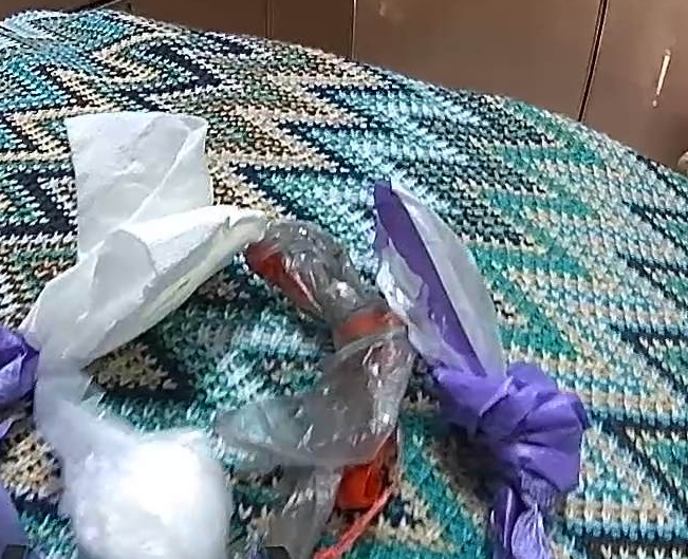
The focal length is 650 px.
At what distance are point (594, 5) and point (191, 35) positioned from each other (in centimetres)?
85.8

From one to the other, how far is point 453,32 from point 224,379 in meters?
1.079

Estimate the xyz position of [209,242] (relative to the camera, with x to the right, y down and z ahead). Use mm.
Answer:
(-34, -10, 166)

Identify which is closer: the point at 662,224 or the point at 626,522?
the point at 626,522

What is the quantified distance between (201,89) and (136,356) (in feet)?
0.578

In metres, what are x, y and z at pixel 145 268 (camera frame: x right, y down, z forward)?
(-0.048, -0.003, 0.152)

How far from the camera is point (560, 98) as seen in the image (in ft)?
3.555

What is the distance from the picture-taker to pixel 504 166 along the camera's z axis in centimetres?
28.2

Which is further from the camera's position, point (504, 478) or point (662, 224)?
point (662, 224)

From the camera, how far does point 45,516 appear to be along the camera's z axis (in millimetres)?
136

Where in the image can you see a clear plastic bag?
(144, 542)

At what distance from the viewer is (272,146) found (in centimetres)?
27.3

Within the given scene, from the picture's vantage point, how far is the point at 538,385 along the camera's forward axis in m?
0.149

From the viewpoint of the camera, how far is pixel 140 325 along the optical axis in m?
0.160

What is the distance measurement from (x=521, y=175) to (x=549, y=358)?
105 millimetres

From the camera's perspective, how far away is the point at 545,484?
14.3 cm

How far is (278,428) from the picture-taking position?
0.459 feet

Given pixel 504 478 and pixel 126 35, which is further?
pixel 126 35
